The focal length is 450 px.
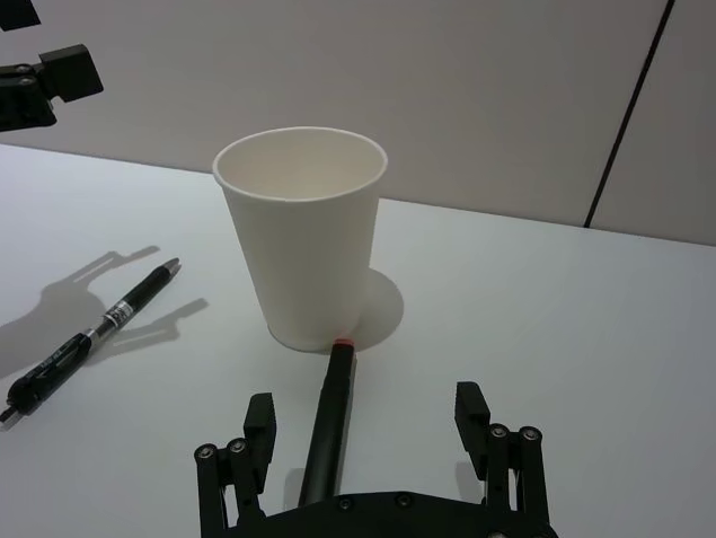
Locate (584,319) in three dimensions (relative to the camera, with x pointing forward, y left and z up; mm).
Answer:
(298, -152, -34)

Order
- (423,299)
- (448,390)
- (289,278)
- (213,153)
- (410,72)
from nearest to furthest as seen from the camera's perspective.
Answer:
(289,278)
(448,390)
(423,299)
(410,72)
(213,153)

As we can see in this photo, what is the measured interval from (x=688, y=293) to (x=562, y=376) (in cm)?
13.8

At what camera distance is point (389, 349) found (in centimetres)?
27.7

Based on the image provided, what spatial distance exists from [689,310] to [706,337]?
0.97 inches

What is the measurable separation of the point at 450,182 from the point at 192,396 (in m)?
0.272

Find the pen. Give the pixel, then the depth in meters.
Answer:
(326, 422), 0.215 meters

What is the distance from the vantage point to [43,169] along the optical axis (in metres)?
0.458

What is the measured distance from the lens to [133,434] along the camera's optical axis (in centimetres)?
22.7

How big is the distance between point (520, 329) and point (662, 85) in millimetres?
197

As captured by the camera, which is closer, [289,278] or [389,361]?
[289,278]

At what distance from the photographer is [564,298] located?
314 mm

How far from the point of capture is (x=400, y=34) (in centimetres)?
33.3

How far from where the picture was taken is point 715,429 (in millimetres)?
236

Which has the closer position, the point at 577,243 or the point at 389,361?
the point at 389,361

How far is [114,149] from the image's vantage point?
0.474 metres

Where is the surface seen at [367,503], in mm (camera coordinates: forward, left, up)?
(108, -2, -57)

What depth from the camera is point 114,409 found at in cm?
23.8
